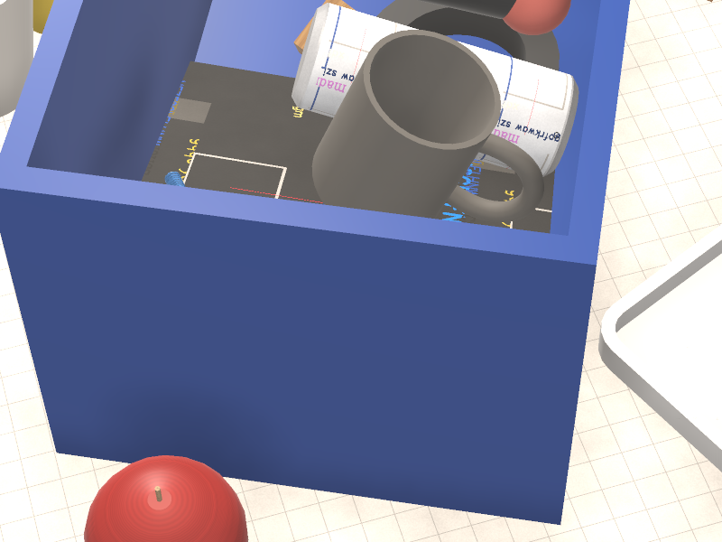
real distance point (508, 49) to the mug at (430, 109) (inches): 9.6
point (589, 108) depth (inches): 35.2
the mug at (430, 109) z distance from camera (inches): 38.1
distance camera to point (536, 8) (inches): 45.2
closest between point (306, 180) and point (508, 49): point (306, 180)
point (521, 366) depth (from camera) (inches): 35.9
